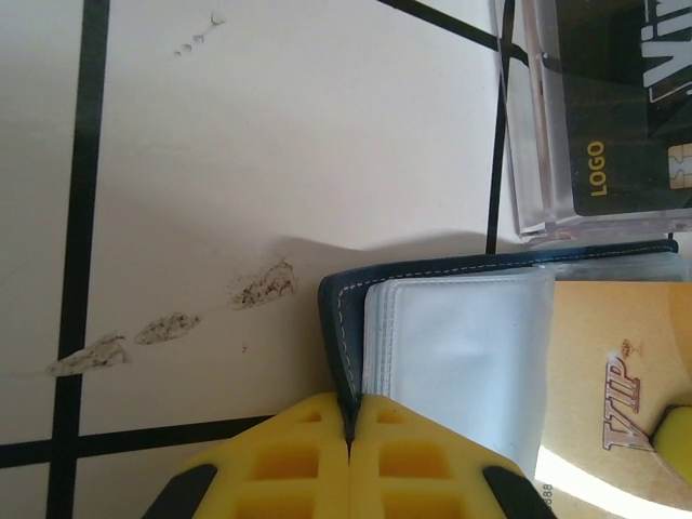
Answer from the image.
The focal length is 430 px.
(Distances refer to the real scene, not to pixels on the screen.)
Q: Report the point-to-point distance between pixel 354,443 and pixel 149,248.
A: About 51 mm
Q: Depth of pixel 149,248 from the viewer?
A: About 79 mm
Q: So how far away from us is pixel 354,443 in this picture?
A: About 70 mm
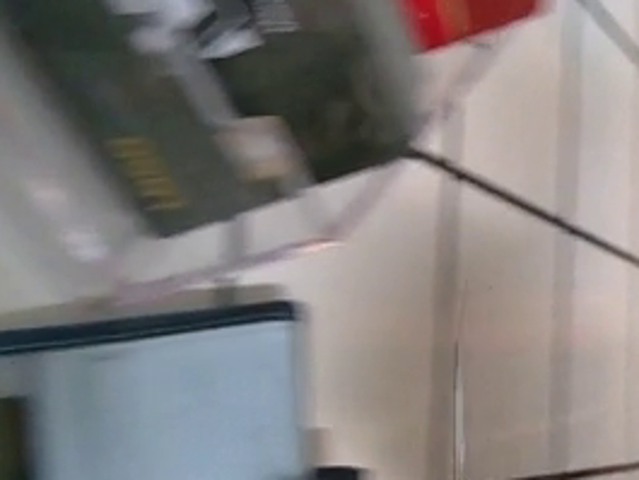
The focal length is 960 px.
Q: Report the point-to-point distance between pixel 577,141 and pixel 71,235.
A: About 265 mm
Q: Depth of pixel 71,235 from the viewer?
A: About 176 mm
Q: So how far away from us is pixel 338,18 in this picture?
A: About 155 mm
